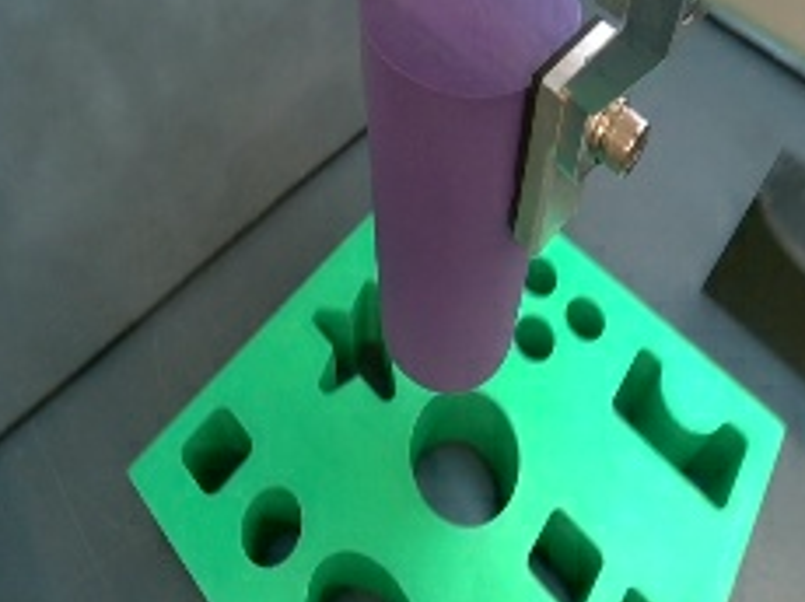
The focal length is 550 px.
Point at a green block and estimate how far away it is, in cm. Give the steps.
Position in the image: (631, 474)
Edge pixels: (141, 458), (775, 458)
Span in the image = 775 - 141 = 634 px
Actual span ~ 30.7 cm
Depth = focal length * actual span / span in the image = 550 * 30.7 / 634 = 26.6 cm
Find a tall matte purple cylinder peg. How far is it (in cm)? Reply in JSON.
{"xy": [456, 19], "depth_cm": 12.0}
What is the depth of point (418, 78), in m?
0.111
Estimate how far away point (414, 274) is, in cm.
14.7
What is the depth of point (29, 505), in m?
0.287
